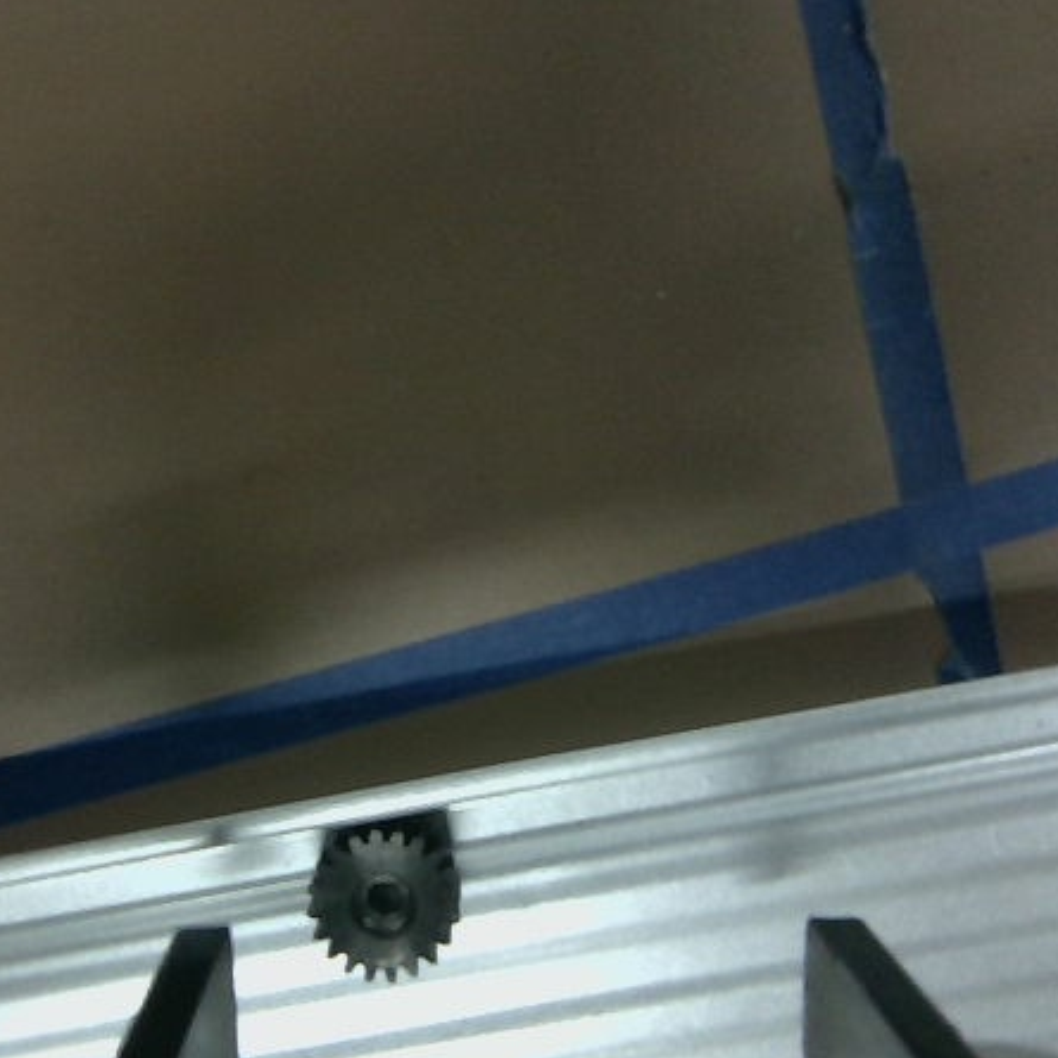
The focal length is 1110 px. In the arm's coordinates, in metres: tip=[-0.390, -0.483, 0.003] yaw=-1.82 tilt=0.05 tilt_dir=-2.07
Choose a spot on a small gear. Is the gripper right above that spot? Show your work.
Small gear: at (383, 909)
Where the gripper would land: (508, 940)
Error right in the picture ≈ -0.019 m
Error up in the picture ≈ 0.010 m
Picture right, in the arm's axes = (cos(yaw), sin(yaw)) = (cos(-1.82), sin(-1.82)) = (-0.247, -0.969)
Picture up, in the arm's axes = (-sin(yaw), cos(yaw)) = (0.969, -0.247)
Move = error right × picture right + error up × picture up = -0.019 × (-0.247, -0.969) + 0.010 × (0.969, -0.247) = (0.014, 0.016) m
New position = tip + move = (-0.390, -0.483) + (0.014, 0.016) = (-0.376, -0.467) m
Length of the move = √(0.014² + 0.016²) = 0.021 m
Lined up (within 0.02 m)? 0.021 ≥ 0.02, so no
